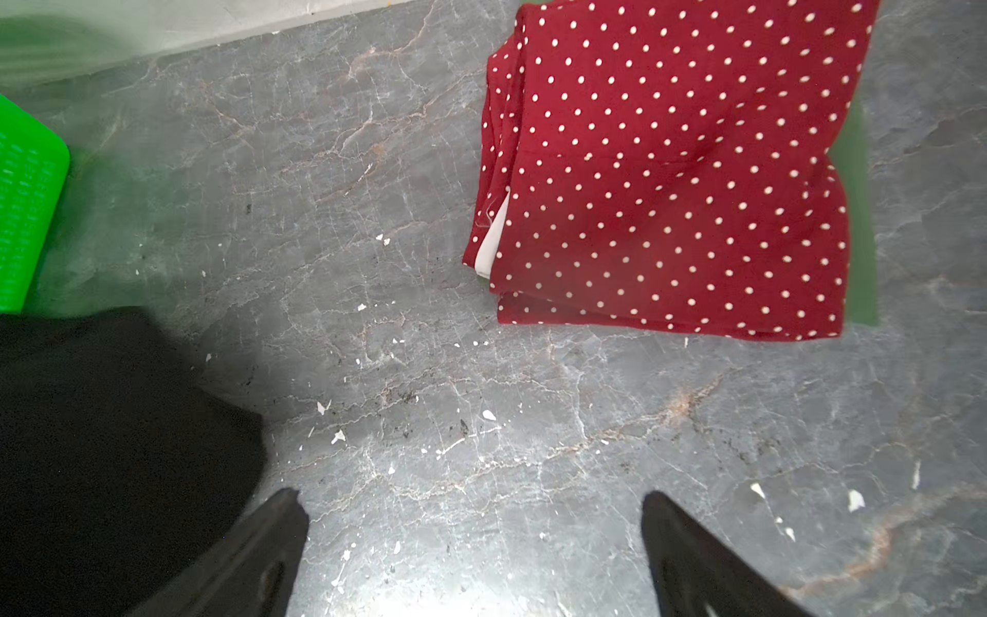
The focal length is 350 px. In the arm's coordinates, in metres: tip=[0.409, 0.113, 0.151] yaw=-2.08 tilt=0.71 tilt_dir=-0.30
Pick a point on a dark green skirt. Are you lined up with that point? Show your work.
Dark green skirt: at (859, 214)
Spot straight below the gripper: (513, 442)
Error right in the image ≈ 0.217 m
Error up in the image ≈ 0.132 m
Image right, in the arm's axes = (cos(yaw), sin(yaw)) = (cos(-2.08), sin(-2.08)) = (-0.487, -0.873)
Image up, in the arm's axes = (-sin(yaw), cos(yaw)) = (0.873, -0.487)
Move = error right × image right + error up × image up = 0.217 × (-0.487, -0.873) + 0.132 × (0.873, -0.487) = (0.010, -0.254) m
New position = tip + move = (0.409, 0.113) + (0.010, -0.254) = (0.419, -0.141) m
Length of the move = √(0.010² + (-0.254)²) = 0.254 m
Lined up (within 0.02 m)? 0.254 ≥ 0.02, so no
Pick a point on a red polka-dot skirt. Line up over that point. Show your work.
Red polka-dot skirt: at (666, 176)
Spot straight below the gripper: (513, 442)
Error right in the image ≈ 0.090 m
Error up in the image ≈ 0.137 m
Image right, in the arm's axes = (cos(yaw), sin(yaw)) = (cos(-2.08), sin(-2.08)) = (-0.487, -0.873)
Image up, in the arm's axes = (-sin(yaw), cos(yaw)) = (0.873, -0.487)
Move = error right × image right + error up × image up = 0.090 × (-0.487, -0.873) + 0.137 × (0.873, -0.487) = (0.076, -0.145) m
New position = tip + move = (0.409, 0.113) + (0.076, -0.145) = (0.485, -0.032) m
Length of the move = √(0.076² + (-0.145)²) = 0.164 m
Lined up to begin with (within 0.02 m)? 0.164 ≥ 0.02, so no
